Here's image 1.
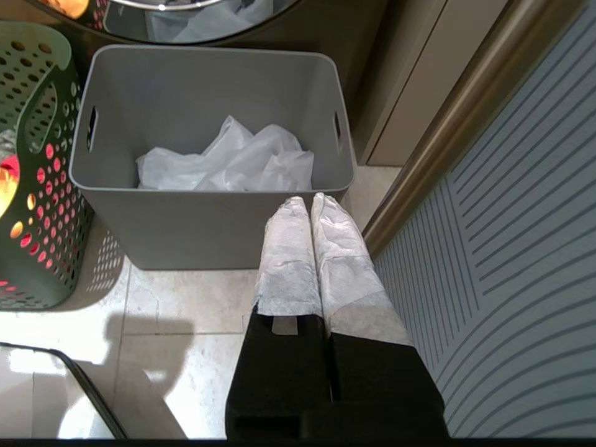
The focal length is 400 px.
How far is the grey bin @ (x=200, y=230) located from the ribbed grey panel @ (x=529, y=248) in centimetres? 42.5 cm
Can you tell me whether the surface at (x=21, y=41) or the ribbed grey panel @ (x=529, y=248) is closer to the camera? the ribbed grey panel @ (x=529, y=248)
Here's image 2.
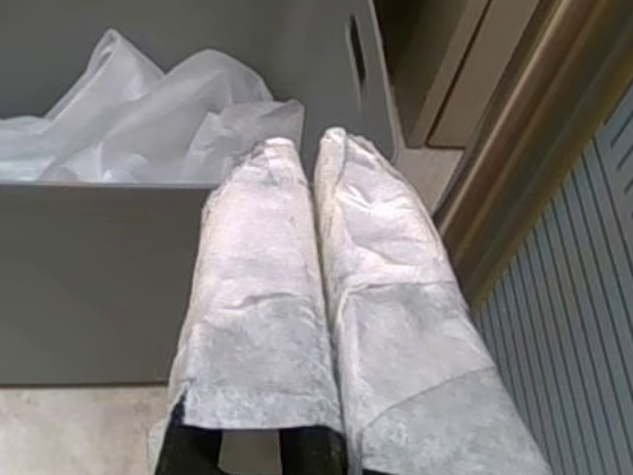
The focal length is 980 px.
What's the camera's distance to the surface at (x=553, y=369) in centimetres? 46.5 cm
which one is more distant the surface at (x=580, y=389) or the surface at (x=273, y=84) the surface at (x=273, y=84)
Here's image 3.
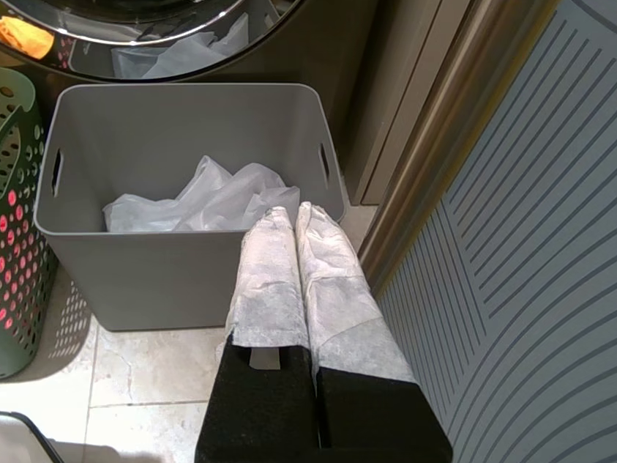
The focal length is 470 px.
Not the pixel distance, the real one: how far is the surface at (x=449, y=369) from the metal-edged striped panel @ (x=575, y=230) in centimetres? 18.4 cm
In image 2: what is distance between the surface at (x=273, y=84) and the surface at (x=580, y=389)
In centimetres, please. 43.6 cm
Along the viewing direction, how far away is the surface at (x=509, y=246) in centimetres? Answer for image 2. 38.1 cm
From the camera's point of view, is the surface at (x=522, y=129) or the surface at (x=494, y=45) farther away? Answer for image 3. the surface at (x=522, y=129)
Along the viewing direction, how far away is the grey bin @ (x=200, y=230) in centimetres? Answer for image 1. 58.0 cm
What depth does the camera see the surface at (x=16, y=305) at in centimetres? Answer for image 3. 58.2 cm
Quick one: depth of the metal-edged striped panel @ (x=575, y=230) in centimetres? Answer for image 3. 27.6 cm
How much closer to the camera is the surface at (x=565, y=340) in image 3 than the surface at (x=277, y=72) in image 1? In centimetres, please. 36.1 cm
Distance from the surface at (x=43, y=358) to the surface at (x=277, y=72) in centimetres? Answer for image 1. 50.9 cm
